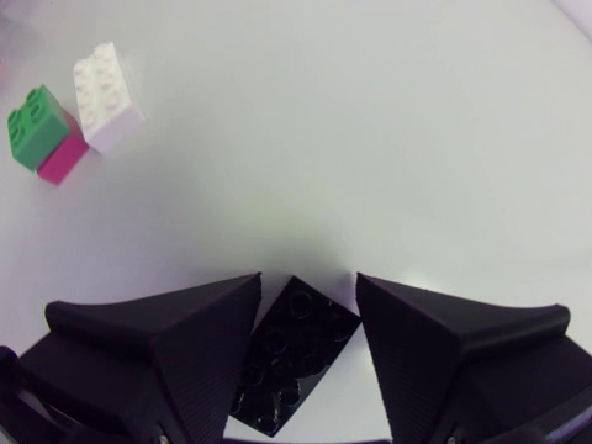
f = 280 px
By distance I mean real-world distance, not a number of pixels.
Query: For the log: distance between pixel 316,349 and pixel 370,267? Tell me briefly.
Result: They're about 52 mm apart.
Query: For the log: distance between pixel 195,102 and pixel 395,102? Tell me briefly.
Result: They're about 103 mm apart.
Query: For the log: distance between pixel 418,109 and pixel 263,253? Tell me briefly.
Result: They're about 109 mm apart.
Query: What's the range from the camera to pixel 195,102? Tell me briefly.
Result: 127 mm.
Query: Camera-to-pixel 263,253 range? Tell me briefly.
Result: 118 mm from the camera.
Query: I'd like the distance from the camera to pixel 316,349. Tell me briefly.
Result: 132 mm from the camera.
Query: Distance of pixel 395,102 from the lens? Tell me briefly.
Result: 131 mm from the camera.
